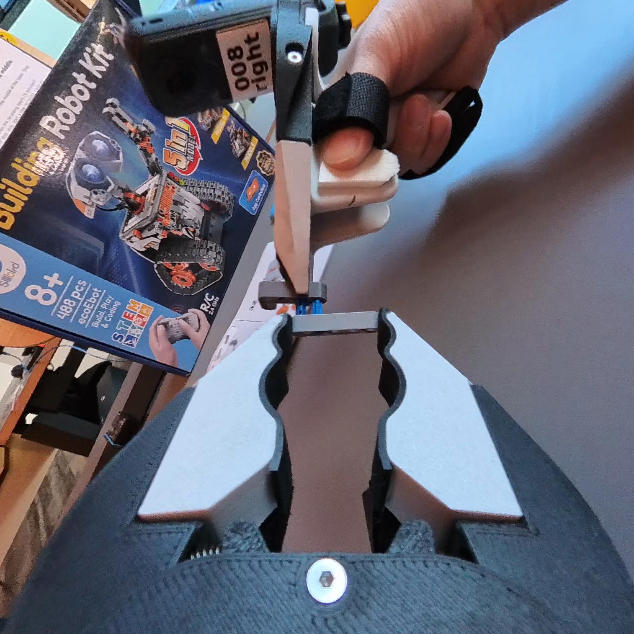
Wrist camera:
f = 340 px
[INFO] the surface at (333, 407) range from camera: 222 mm
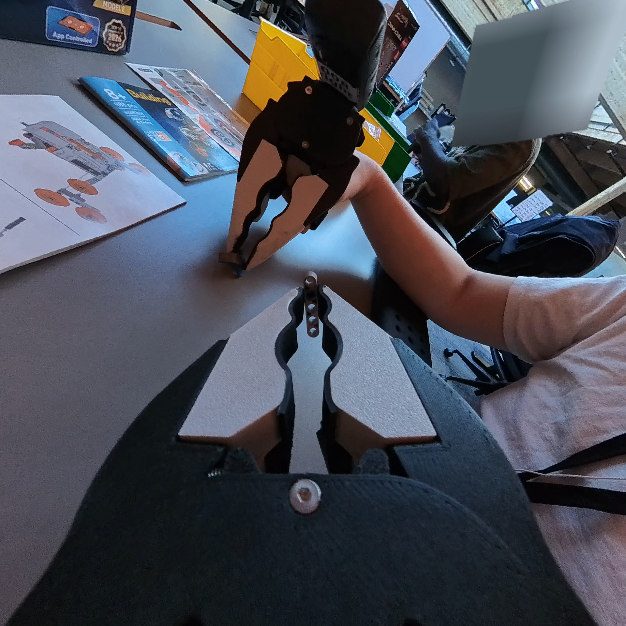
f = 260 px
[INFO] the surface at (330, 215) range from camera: 433 mm
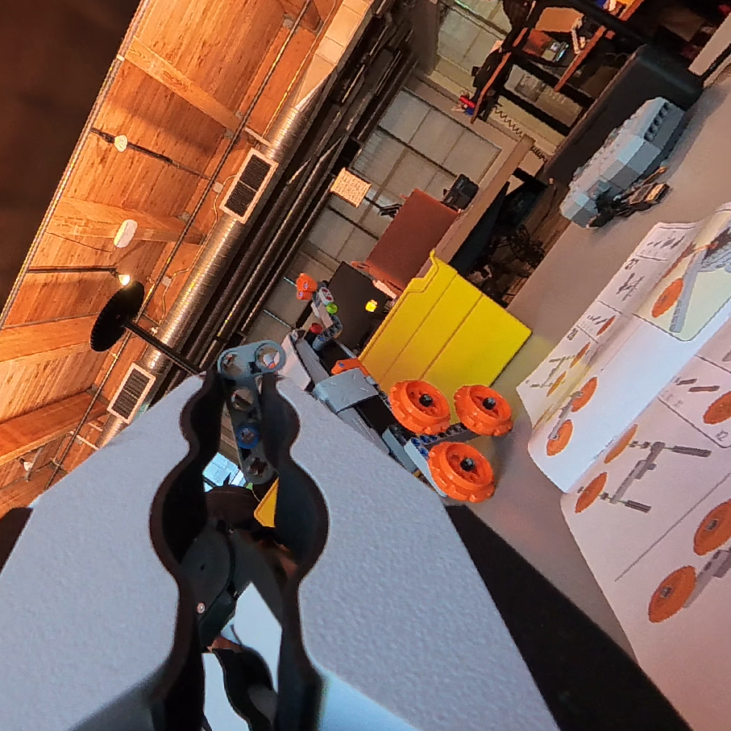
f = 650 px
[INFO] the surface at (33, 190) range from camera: 2905 mm
